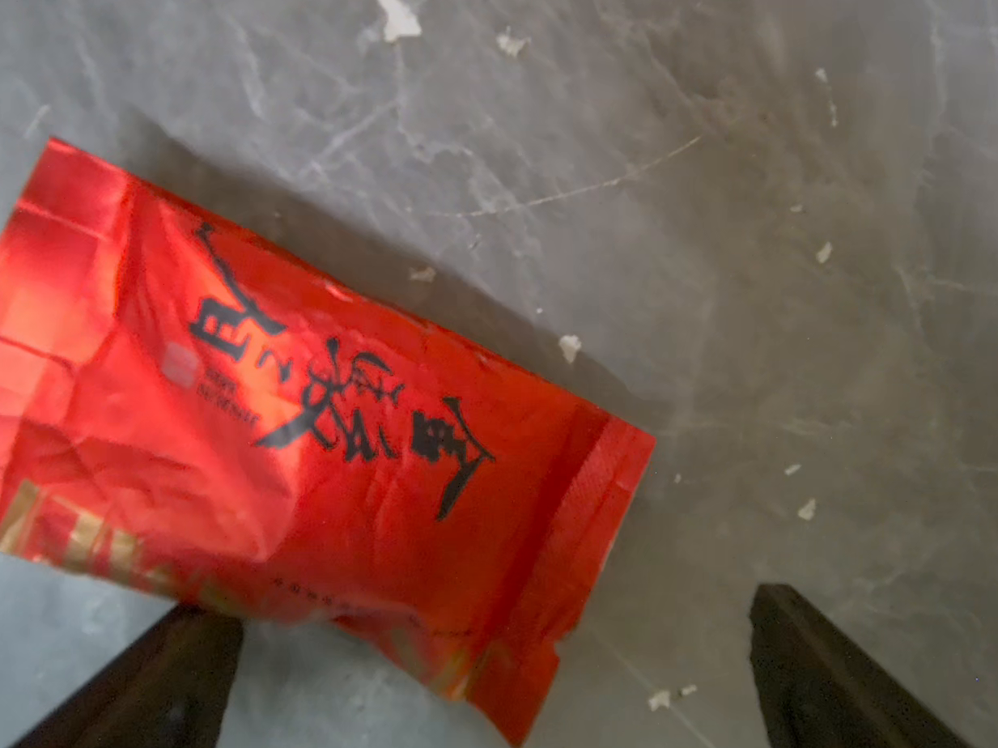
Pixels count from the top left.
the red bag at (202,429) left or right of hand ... Left.
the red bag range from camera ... 7.8 cm.
